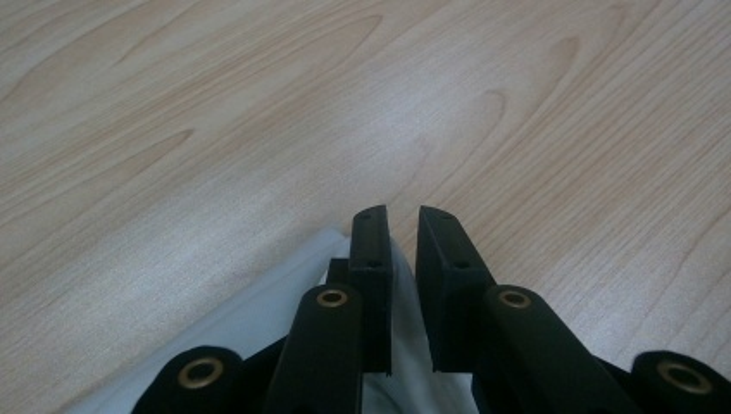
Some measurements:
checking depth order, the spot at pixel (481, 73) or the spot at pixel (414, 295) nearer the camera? spot at pixel (414, 295)
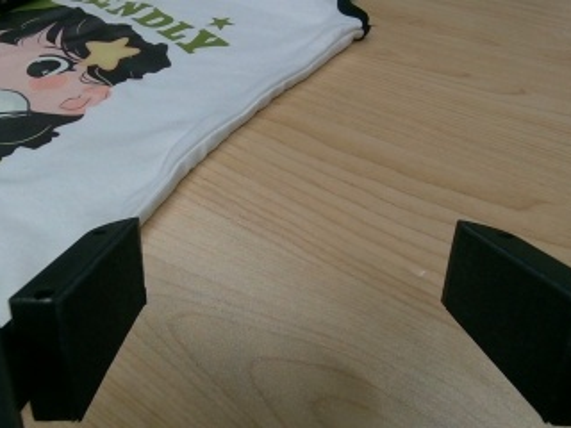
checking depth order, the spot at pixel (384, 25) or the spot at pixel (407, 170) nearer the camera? spot at pixel (407, 170)
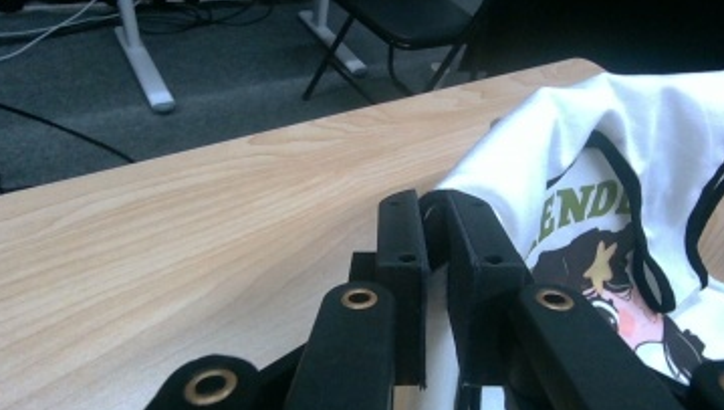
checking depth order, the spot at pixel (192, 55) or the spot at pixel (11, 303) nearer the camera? spot at pixel (11, 303)
